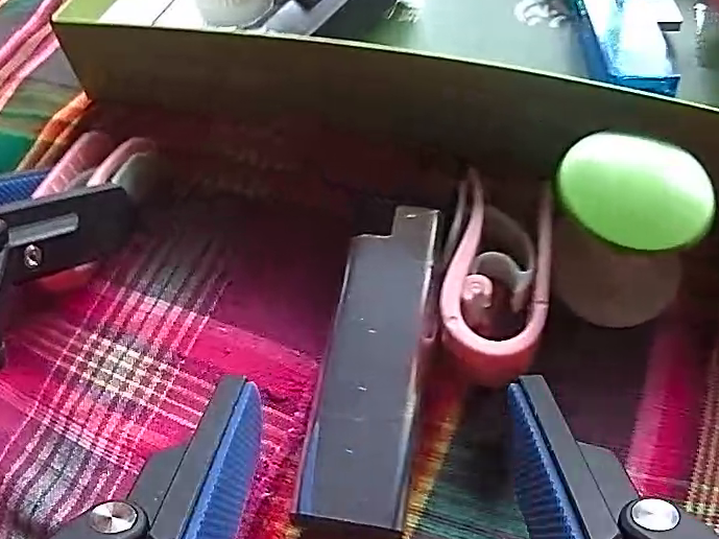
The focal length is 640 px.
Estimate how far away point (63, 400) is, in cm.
13.9
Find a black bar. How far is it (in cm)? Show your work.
Position in the image: (370, 368)
Edge pixels: (324, 363), (419, 375)
Span in pixels = sqrt((419 - 324)^2 + (375 - 363)^2) = 96 px
Actual span: about 1.9 cm
Depth = focal length * actual span / span in pixels = 640 * 1.9 / 96 = 12.7 cm
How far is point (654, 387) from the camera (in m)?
0.127
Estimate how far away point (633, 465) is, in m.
0.118
